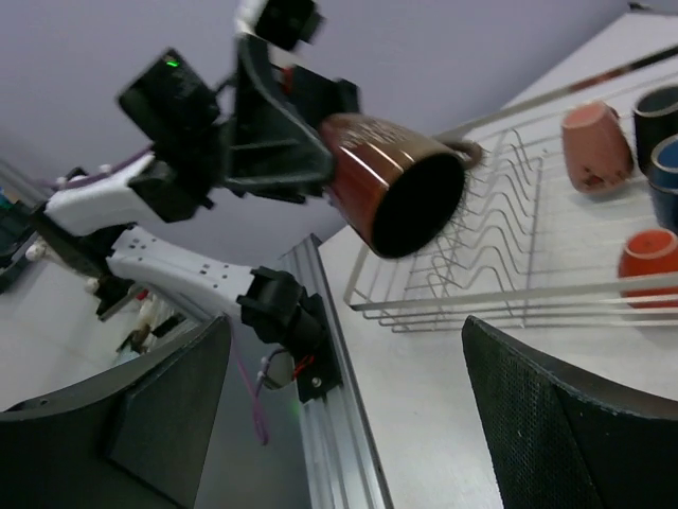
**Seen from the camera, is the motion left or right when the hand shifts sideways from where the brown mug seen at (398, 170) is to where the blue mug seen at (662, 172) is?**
Right.

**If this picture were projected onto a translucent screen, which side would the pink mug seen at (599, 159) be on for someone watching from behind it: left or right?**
Left.

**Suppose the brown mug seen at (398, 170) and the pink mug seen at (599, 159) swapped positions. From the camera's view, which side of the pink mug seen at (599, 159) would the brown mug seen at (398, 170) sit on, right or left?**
Right.

